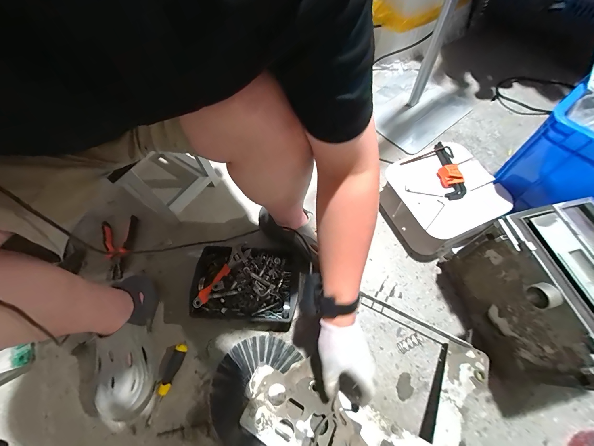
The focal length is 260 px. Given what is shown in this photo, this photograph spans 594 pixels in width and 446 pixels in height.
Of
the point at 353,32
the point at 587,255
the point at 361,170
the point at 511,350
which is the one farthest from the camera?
the point at 511,350

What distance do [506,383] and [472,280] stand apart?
0.227 metres

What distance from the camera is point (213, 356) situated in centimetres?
62.2

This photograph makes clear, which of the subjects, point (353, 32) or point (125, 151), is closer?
point (353, 32)

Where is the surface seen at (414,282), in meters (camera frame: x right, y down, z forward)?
(0.303, 0.155, 0.667)

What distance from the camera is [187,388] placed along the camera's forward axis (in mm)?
593

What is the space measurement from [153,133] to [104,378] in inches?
20.68

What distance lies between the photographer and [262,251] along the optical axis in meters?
0.667

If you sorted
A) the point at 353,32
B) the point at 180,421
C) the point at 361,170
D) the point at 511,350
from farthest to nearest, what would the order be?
the point at 180,421
the point at 511,350
the point at 361,170
the point at 353,32

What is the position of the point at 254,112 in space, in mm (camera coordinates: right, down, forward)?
(-42, -110, 256)

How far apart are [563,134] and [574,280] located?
295mm

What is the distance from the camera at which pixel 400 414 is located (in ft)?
1.786

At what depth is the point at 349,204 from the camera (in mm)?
374

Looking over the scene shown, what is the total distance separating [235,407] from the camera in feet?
1.865

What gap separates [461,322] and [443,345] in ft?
0.238

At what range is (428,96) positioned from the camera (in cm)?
94.7

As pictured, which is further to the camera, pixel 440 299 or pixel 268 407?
pixel 440 299

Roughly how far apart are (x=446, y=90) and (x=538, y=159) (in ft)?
1.764

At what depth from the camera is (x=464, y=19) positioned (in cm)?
104.5

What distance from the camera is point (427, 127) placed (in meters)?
0.881

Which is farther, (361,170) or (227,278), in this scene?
(227,278)

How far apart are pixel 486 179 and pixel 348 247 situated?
508 millimetres

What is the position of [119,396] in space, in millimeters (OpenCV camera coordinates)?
(-364, 356, 531)
